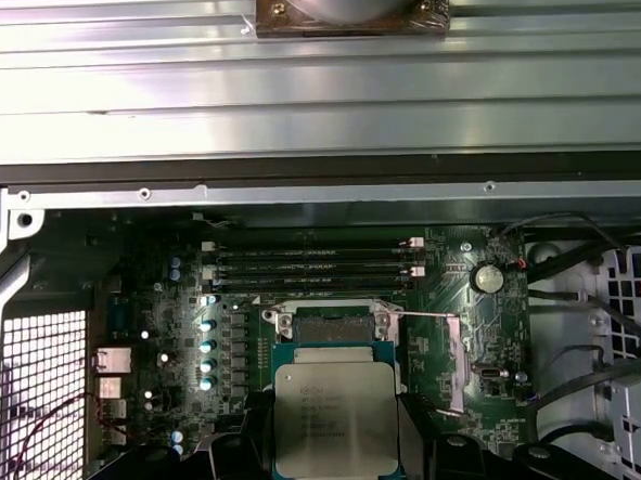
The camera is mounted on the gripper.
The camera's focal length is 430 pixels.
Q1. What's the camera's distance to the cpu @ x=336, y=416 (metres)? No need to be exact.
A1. about 0.15m

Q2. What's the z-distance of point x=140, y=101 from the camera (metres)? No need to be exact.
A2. about 0.35m

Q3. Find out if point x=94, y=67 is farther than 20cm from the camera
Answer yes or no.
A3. yes

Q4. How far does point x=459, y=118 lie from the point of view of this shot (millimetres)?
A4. about 344mm

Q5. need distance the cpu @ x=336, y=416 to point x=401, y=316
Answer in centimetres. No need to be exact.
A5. about 18cm

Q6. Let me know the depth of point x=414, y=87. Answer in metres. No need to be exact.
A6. about 0.35m

